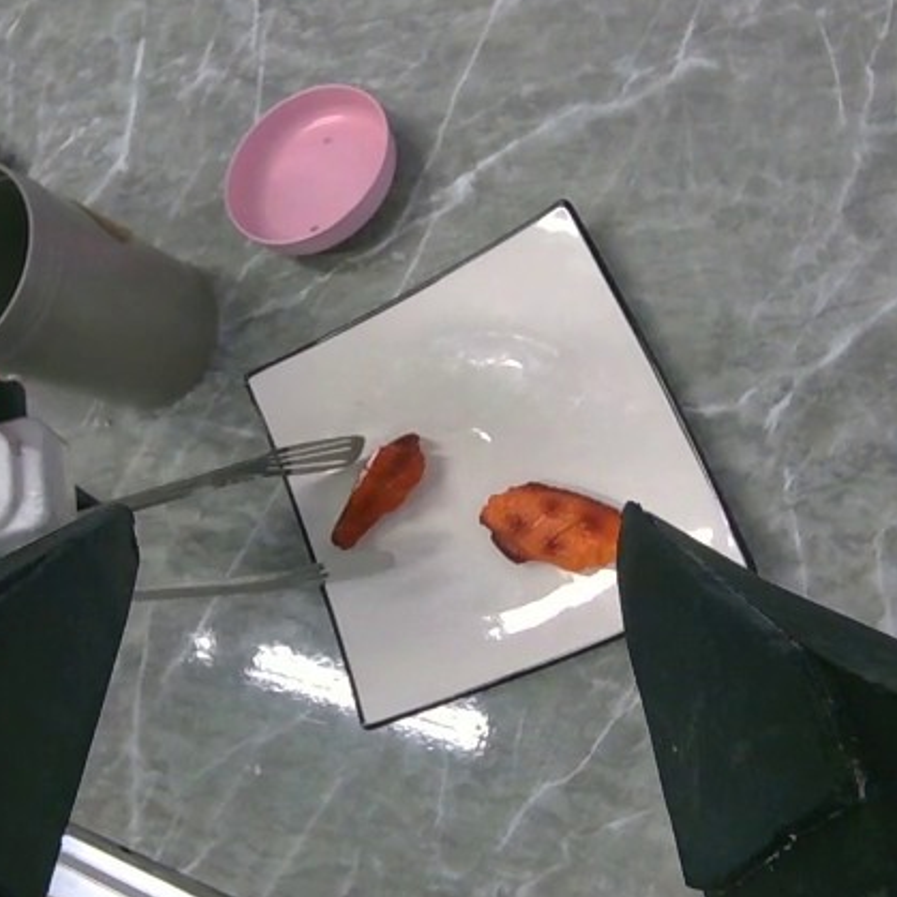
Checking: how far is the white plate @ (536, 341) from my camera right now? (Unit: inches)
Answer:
17.7
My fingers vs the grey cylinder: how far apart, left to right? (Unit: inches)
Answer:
left by 6.5
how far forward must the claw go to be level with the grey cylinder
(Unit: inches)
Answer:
9.5
